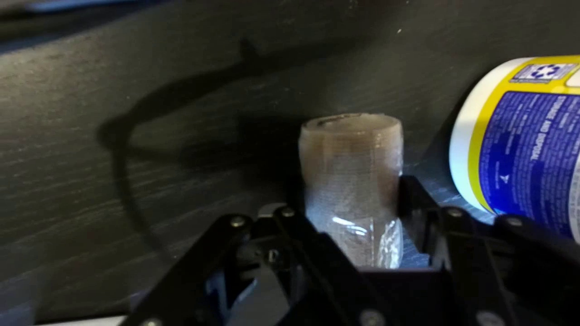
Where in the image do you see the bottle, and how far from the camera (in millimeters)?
(535, 145), 169 millimeters

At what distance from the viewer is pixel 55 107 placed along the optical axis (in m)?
0.139

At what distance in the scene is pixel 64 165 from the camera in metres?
0.145

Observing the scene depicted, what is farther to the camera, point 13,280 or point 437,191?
point 437,191

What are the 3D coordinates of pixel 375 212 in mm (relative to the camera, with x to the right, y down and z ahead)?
(39, 23, 154)

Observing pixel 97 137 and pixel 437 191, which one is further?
pixel 437 191

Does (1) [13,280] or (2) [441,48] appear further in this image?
(2) [441,48]

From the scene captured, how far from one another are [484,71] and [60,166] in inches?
9.64

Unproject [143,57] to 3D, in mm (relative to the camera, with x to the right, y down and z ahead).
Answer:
(-65, -47, 147)

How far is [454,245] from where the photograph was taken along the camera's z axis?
0.325ft

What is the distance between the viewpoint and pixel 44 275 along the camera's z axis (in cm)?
15.1

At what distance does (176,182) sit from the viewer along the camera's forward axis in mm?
163

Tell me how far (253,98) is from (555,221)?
164 mm

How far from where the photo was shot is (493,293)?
77 mm

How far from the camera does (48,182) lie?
0.144 m

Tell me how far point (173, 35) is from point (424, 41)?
13.9 centimetres

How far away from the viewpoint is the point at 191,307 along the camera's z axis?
81 millimetres

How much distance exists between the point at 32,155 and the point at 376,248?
157 millimetres
